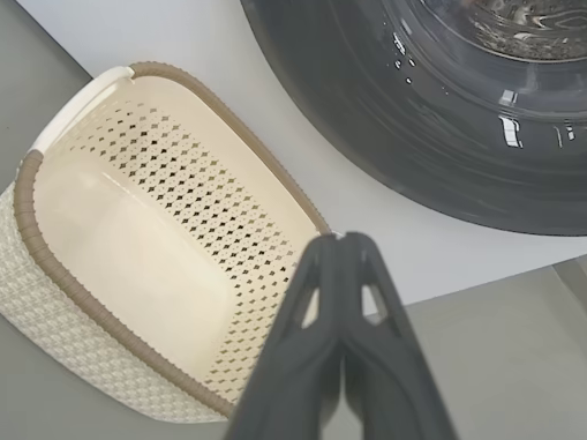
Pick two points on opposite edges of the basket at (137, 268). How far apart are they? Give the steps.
Physical size: about 23.6 cm
Edges: (70, 369), (238, 121)
Size in the image = sqrt((238 - 70)^2 + (369 - 121)^2) = 300 px
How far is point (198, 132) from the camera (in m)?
0.52
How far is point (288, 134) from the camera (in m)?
0.53
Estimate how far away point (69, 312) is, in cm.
34.8
